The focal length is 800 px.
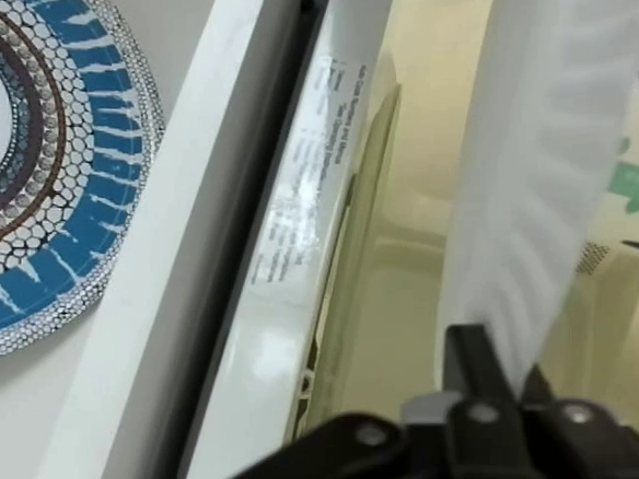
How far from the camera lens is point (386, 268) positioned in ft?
2.19

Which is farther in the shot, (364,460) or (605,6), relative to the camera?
(605,6)

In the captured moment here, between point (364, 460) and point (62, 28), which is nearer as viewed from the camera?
point (364, 460)

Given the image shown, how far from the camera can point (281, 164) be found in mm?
342

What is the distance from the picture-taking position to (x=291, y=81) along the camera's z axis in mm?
421

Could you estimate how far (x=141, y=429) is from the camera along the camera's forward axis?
27.0 centimetres

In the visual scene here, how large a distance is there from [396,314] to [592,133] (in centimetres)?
52.4

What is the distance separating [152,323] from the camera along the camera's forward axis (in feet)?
0.85

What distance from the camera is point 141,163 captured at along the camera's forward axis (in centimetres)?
73.0

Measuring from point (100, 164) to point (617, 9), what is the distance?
62.9 centimetres

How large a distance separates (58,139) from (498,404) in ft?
2.10

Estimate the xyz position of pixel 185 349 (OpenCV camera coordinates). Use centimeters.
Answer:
(-5.3, 4.4, 31.4)

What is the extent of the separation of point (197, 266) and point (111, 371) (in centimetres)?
6.4

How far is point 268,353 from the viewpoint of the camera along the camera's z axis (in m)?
0.30

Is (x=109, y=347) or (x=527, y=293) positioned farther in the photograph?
(x=109, y=347)

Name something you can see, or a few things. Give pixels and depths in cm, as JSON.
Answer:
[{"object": "white ribbed plate", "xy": [552, 128], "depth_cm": 14.4}]

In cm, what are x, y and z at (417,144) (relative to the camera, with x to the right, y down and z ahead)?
(6.9, -6.6, 57.1)

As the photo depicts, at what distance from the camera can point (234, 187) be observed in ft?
1.13
